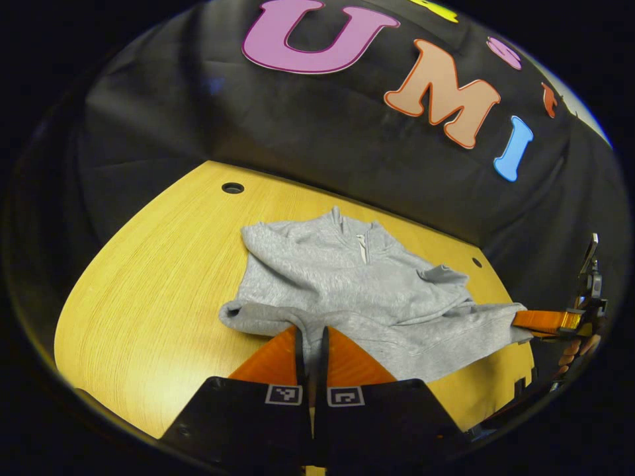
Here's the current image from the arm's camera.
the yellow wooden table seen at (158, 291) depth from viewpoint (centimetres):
20.9
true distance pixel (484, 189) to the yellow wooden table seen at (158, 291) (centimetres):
80.2
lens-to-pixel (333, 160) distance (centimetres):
47.2
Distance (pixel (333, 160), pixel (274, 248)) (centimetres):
30.1
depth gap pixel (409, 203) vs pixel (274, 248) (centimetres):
24.5
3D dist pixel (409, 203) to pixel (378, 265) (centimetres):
28.8
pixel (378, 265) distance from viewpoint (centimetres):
36.8
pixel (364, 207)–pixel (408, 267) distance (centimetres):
25.6
